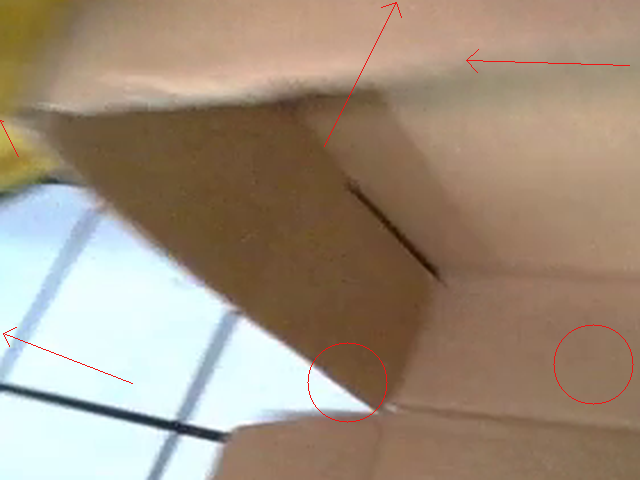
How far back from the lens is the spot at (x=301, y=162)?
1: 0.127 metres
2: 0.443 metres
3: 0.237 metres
3
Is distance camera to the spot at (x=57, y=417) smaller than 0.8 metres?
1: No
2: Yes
2
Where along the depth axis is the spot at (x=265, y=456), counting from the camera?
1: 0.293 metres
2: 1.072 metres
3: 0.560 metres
1
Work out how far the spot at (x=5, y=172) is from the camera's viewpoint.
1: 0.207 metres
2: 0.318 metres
1
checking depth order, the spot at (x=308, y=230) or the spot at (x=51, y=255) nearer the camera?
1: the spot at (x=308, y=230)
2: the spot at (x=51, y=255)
1
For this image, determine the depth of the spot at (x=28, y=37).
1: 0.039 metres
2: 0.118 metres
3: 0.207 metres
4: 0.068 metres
3
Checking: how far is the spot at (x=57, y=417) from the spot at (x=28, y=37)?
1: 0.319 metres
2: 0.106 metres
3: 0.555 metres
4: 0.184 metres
4
